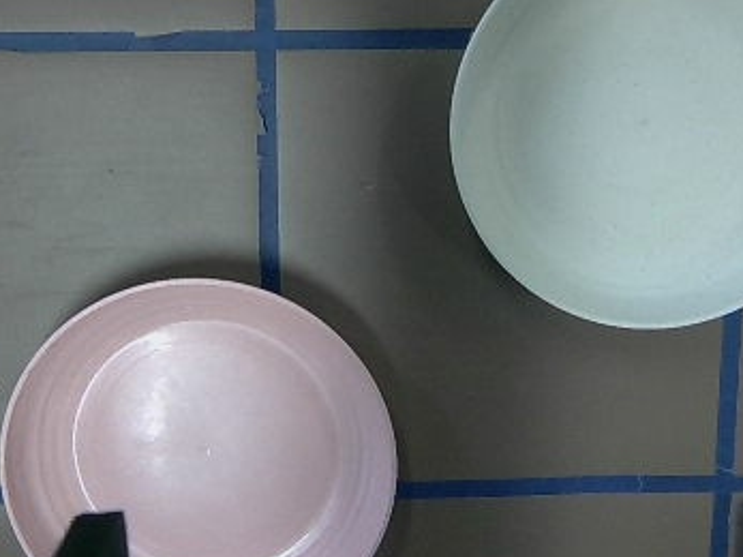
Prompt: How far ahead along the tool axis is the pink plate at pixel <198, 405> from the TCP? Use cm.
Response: About 36.3 centimetres

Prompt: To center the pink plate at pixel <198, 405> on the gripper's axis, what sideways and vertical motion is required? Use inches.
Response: Left: 3.7 inches, then down: 4.2 inches

